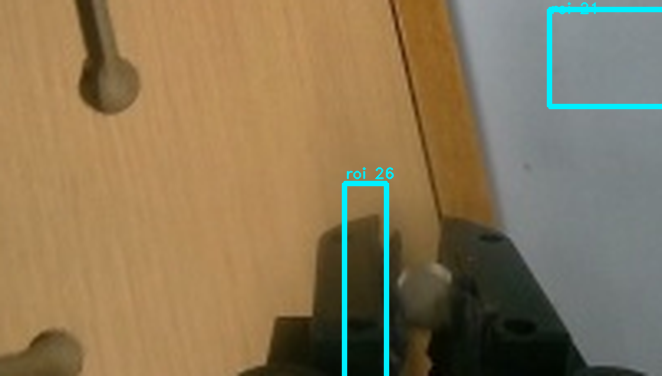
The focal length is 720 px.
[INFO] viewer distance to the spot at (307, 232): 138 millimeters
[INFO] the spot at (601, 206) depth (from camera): 142 millimeters
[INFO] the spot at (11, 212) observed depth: 137 millimeters
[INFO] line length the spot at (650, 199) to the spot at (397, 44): 59 millimeters
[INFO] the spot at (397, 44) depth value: 141 millimeters
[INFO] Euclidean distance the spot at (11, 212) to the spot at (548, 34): 110 millimeters
